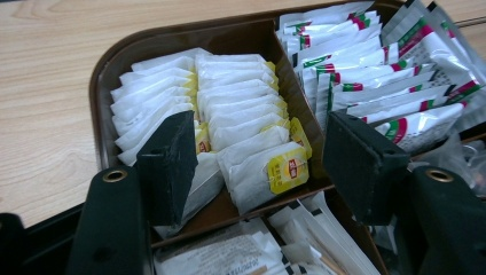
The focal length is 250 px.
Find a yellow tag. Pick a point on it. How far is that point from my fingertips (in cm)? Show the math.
Where the fingertips would meet: at (265, 142), depth ≈ 11.2 cm
Yellow tag: at (288, 165), depth ≈ 17.2 cm
Forward = object depth - fingertip depth = 17.2 - 11.2 = 6.0 cm
Right of the fingertips ≈ 2.1 cm
Down from the fingertips ≈ 1.7 cm
Straight-line distance = √(forward² + right² + down²) = √(6.0² + 2.1² + 1.7²) = 6.6 cm
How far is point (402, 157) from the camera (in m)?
0.072
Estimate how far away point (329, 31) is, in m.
0.184
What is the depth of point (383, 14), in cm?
20.3
